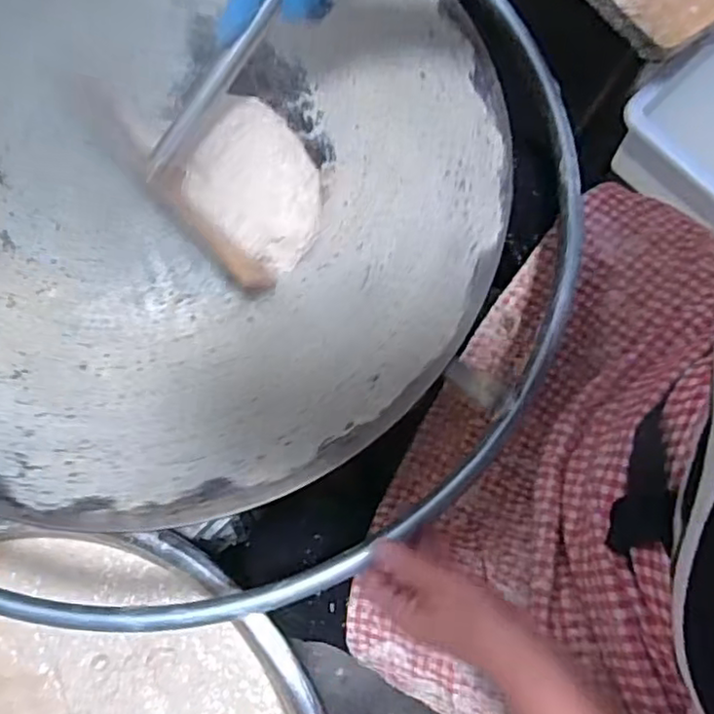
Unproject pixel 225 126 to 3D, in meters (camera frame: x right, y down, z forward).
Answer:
(-0.101, -0.175, 0.475)

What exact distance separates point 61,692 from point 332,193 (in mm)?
528

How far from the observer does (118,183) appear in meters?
0.483

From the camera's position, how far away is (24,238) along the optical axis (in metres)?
0.467

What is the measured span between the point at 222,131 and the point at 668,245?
384 mm

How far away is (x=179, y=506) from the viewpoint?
1.396 feet

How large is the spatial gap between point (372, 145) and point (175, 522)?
0.323 meters

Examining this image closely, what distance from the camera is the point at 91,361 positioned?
1.462 ft

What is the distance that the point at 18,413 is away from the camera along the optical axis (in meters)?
0.432

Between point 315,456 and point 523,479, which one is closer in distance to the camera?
point 315,456

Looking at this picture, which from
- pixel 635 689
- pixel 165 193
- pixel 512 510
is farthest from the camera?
pixel 512 510

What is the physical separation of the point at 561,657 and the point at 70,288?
437mm

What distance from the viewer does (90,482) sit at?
424mm

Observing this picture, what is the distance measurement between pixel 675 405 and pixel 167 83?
44.2 cm

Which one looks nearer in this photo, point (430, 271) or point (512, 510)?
point (430, 271)

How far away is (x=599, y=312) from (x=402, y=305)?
7.98 inches

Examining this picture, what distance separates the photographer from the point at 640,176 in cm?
77.1

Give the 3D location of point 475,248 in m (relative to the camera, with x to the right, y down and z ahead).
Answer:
(0.087, -0.081, 0.492)

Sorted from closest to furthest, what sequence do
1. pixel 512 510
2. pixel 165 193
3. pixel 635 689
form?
1. pixel 635 689
2. pixel 165 193
3. pixel 512 510

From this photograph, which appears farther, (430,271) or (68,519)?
(430,271)

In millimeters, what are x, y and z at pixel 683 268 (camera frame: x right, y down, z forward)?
(265, -73, 557)

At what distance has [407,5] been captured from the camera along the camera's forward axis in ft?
1.786

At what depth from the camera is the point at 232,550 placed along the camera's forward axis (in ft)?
1.853
